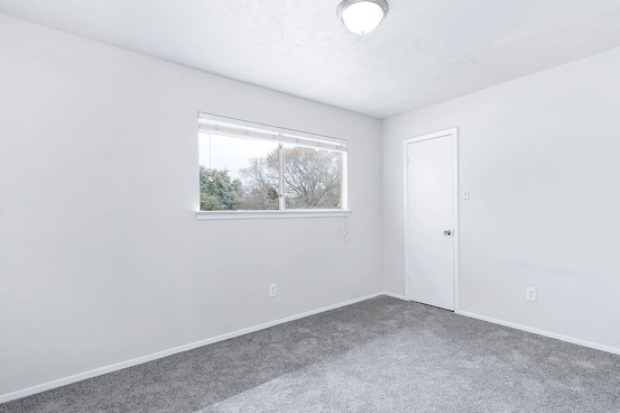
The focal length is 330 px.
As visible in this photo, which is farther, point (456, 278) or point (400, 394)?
point (456, 278)

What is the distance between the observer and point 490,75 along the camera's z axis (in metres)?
3.06

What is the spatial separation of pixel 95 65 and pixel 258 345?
2.56 m

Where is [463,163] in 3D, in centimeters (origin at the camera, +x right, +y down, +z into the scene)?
(172, -48, 358)

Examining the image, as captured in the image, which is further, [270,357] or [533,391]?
[270,357]

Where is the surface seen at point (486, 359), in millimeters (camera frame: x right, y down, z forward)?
(1382, 1199, 2466)

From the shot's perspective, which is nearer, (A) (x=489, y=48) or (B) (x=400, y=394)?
(B) (x=400, y=394)

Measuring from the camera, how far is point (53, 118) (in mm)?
2385

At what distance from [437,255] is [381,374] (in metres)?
1.93

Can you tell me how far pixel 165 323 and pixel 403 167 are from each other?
3176 millimetres

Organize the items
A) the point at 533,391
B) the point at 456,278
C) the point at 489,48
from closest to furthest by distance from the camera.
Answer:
the point at 533,391, the point at 489,48, the point at 456,278

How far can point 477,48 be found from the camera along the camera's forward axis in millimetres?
2564

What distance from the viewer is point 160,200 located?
9.17 ft

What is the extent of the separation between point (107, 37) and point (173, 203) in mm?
1288

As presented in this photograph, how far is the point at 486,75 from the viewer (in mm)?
3063

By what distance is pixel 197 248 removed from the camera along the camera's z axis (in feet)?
9.76

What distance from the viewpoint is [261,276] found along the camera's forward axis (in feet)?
11.0

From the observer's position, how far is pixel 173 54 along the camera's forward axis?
2723 millimetres

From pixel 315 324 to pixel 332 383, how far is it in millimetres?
1159

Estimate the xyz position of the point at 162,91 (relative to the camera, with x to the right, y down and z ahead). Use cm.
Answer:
(-122, -95, 282)

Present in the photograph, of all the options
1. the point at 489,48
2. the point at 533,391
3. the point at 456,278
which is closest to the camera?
the point at 533,391

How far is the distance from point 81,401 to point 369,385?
1.85 m

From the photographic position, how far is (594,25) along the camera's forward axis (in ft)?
7.26
